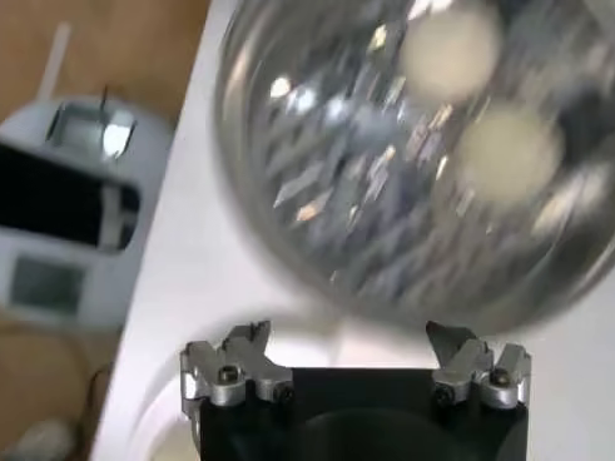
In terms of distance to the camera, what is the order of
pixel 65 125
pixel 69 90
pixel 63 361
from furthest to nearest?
pixel 69 90 → pixel 63 361 → pixel 65 125

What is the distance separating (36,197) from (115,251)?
0.205 meters

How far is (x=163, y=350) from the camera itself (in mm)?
459

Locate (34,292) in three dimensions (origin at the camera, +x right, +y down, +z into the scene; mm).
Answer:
(-629, 144, 986)

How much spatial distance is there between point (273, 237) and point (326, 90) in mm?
128

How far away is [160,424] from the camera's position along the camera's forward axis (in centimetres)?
42.7

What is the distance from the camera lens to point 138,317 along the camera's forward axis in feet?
1.525

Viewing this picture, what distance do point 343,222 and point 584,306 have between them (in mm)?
338

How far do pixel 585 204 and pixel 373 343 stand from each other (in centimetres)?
19.0

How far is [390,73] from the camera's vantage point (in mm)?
338

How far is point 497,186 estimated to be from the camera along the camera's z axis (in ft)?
1.024

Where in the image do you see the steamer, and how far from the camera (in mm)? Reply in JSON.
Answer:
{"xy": [338, 176], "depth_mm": 330}

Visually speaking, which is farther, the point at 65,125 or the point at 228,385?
the point at 65,125

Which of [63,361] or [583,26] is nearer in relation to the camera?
[583,26]

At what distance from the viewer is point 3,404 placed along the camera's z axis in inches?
46.60

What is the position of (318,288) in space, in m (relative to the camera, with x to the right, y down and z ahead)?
(0.008, 0.042, 0.302)

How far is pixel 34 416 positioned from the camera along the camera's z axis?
3.861ft

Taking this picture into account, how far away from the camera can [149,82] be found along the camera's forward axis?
4.278 feet
